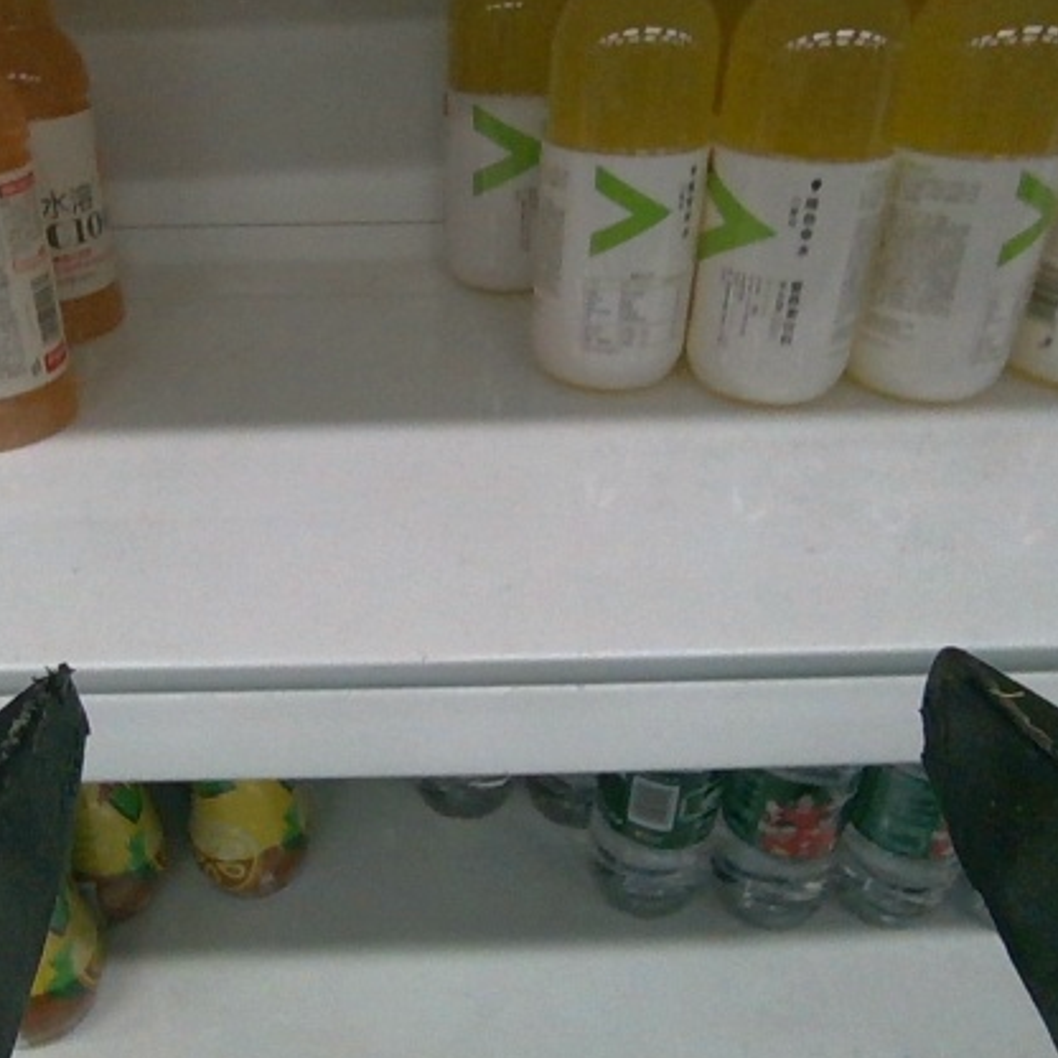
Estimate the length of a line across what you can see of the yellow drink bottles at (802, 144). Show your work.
True size ~ 6.1 cm
Opposite edges: (716, 132), (888, 156)
Size in pixels = sqrt((888 - 716)**2 + (156 - 132)**2) = 174 px
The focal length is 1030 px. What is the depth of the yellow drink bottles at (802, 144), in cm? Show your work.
Distance = focal length * true size / size in pixels = 1030 * 6.1 / 174 = 36.1 cm
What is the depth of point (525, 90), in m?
0.470
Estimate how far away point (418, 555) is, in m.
0.340
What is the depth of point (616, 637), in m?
0.304
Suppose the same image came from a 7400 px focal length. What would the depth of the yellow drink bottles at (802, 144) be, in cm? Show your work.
Distance = focal length * true size / size in pixels = 7400 * 6.1 / 174 = 259.4 cm
